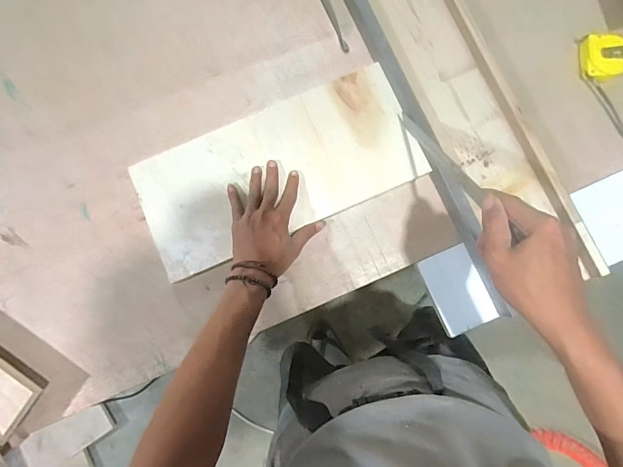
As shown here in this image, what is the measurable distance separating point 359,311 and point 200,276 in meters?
0.979

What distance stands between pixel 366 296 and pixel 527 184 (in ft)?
3.168

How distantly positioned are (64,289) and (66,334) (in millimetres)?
69

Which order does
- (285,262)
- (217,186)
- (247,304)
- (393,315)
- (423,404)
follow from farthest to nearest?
1. (393,315)
2. (217,186)
3. (285,262)
4. (247,304)
5. (423,404)

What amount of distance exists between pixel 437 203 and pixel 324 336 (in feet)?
3.173

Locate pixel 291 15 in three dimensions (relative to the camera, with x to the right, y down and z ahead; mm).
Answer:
(-33, -357, 631)

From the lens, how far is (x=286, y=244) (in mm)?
531

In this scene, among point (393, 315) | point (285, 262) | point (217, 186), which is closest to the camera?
point (285, 262)

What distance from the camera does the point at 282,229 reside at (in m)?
0.528

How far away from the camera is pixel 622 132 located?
1.973ft

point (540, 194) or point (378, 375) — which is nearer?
point (378, 375)

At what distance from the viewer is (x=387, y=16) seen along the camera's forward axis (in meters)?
0.611

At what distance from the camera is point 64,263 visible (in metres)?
0.608

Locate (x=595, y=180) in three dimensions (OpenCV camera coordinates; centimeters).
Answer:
(44.3, -8.3, 59.3)

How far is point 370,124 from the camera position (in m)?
0.599

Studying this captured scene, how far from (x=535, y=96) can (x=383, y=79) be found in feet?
0.834

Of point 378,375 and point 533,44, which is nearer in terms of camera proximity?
point 378,375

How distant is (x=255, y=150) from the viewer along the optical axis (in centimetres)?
59.0

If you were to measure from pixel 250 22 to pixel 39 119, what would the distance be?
0.369 metres

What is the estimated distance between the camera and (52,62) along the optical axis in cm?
60.9

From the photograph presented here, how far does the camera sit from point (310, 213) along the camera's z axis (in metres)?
0.579

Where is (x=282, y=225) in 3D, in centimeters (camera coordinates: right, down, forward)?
(-3.9, -1.0, 53.1)
